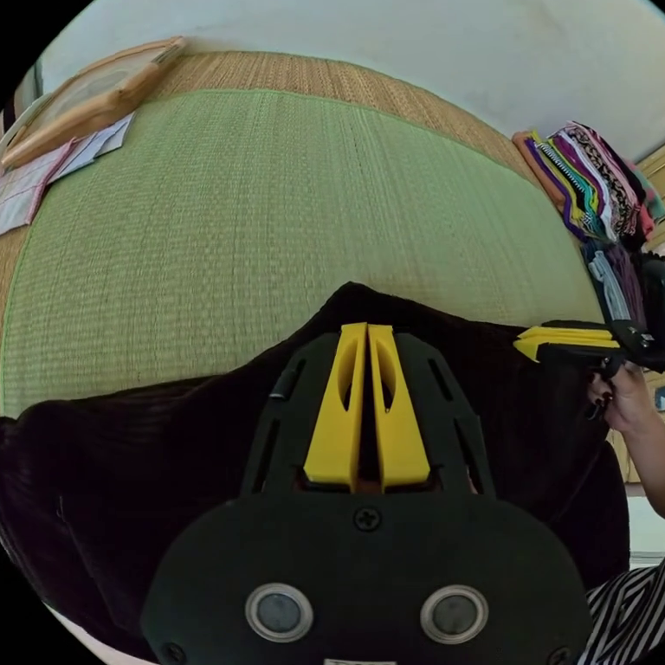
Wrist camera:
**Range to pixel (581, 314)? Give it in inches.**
It's about 15.7 inches away.

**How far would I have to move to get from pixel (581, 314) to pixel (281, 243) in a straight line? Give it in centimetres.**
About 68.2 centimetres, straight-line.

